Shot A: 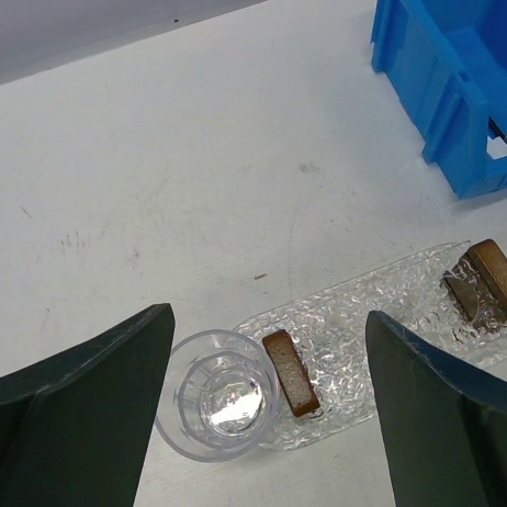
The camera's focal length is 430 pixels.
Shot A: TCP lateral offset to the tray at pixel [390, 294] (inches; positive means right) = +4.0
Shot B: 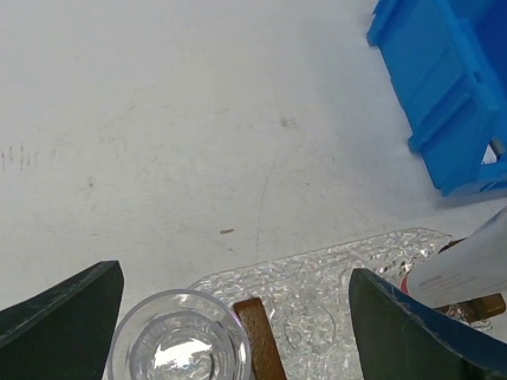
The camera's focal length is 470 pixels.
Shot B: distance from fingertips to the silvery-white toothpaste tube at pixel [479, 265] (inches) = 6.7
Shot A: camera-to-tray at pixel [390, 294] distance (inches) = 15.5
